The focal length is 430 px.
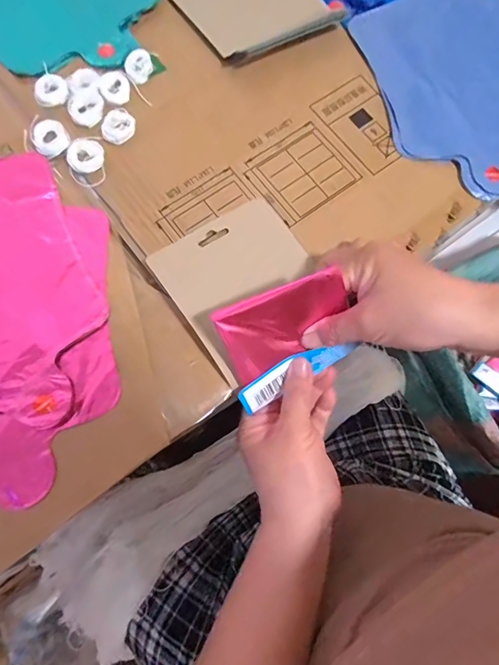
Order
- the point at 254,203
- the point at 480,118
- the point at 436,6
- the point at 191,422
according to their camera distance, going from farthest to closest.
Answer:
the point at 436,6 > the point at 480,118 > the point at 254,203 > the point at 191,422

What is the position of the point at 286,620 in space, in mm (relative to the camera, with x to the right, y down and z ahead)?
(22, 169, 250)

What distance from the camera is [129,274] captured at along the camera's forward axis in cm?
34.1

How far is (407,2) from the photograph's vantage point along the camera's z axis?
0.441 metres

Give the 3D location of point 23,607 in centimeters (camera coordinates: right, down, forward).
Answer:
(-44.1, 53.7, 83.5)

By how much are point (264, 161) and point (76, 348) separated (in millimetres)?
222

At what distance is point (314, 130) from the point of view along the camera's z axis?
38.7cm

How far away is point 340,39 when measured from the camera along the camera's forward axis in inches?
16.55

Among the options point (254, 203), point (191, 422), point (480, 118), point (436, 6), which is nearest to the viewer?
point (191, 422)

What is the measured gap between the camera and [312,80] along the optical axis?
40.4 centimetres

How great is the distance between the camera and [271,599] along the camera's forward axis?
0.836 ft

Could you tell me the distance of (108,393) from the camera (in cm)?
31.0

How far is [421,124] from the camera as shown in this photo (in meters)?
0.390

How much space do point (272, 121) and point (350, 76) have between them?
94 mm

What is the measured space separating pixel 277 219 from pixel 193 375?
0.147 m

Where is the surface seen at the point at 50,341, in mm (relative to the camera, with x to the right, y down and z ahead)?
(-147, 7, 315)

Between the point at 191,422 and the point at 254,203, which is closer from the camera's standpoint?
the point at 191,422

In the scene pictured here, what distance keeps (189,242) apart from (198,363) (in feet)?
0.319

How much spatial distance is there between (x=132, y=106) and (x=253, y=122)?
109mm

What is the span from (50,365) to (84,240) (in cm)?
10.4

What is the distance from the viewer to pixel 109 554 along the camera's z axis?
0.459 meters

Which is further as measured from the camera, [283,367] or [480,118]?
[480,118]

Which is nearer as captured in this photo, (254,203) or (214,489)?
(254,203)
